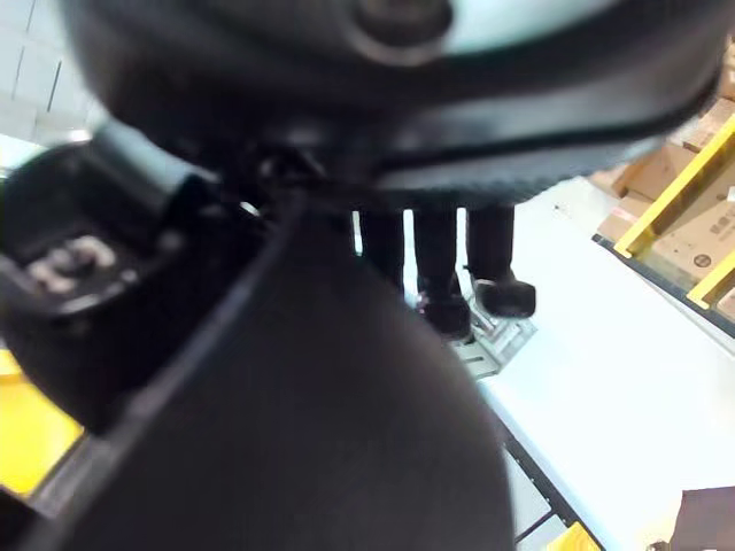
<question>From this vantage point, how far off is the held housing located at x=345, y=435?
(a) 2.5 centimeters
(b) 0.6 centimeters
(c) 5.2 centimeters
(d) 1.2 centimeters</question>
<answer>c</answer>
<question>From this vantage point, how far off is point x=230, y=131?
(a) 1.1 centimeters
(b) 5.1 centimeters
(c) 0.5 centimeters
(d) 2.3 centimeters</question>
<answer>b</answer>
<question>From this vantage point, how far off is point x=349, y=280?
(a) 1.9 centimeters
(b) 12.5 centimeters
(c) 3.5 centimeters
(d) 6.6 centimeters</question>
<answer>d</answer>
